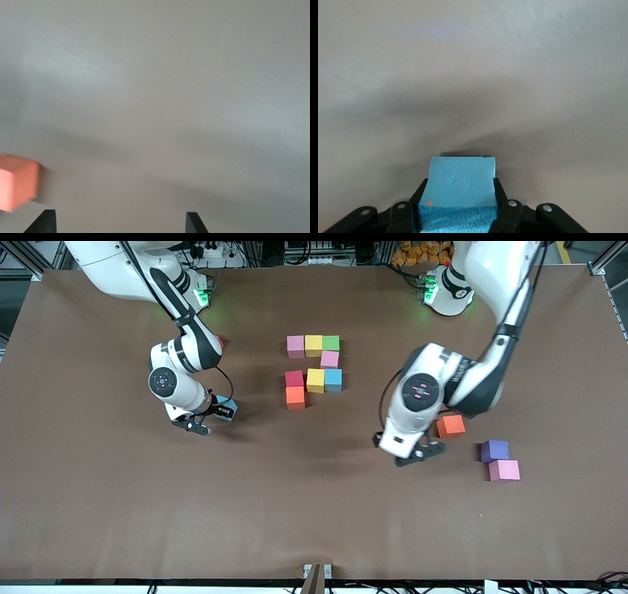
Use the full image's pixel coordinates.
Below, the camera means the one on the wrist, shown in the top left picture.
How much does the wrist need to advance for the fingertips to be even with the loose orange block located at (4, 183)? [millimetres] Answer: 136
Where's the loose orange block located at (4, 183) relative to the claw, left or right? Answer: left
